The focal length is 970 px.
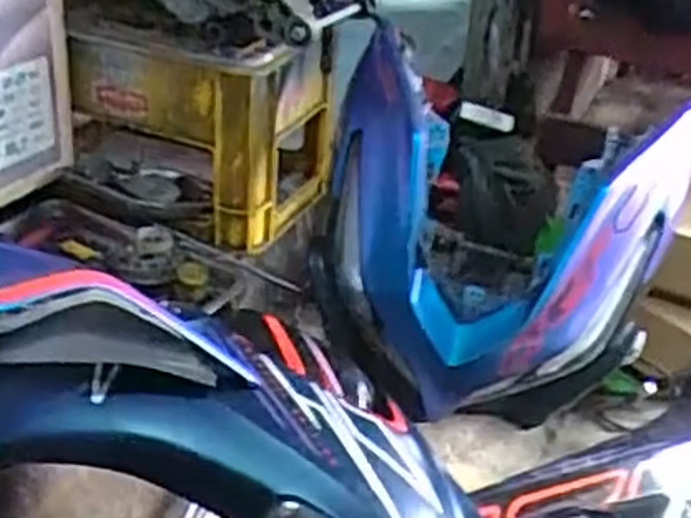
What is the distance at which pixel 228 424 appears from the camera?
34.72 inches

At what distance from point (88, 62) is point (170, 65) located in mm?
103

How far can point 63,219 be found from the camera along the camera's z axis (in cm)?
129.5

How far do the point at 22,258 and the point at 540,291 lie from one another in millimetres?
616

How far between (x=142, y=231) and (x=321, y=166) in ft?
1.196

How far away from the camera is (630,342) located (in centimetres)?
123.2

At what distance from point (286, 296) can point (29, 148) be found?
376mm

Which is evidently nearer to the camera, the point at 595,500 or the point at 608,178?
the point at 595,500

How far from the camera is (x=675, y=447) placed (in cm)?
116.1

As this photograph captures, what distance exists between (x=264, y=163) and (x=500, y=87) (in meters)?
0.701

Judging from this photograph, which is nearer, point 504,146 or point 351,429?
point 351,429

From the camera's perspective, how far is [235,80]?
45.67 inches

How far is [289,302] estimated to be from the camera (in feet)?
4.270

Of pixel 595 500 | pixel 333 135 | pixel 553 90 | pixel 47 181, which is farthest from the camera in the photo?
pixel 553 90

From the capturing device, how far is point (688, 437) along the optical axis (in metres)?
1.173

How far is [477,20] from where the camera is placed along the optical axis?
1.584m

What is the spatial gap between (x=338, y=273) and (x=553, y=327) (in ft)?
0.932

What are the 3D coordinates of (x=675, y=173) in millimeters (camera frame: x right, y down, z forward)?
(409, -106, 1202)

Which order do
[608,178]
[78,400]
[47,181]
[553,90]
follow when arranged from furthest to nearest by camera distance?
[553,90]
[47,181]
[608,178]
[78,400]

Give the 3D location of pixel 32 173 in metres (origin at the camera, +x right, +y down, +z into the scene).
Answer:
(-0.393, -0.107, 1.228)

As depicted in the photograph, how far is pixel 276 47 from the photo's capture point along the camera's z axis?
1196 mm

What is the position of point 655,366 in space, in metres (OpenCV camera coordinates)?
(0.407, 0.141, 1.274)

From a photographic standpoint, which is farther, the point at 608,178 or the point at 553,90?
the point at 553,90
